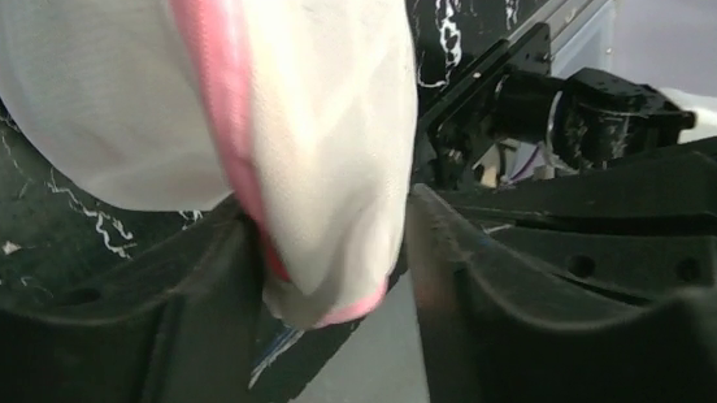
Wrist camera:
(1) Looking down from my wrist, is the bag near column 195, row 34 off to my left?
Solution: yes
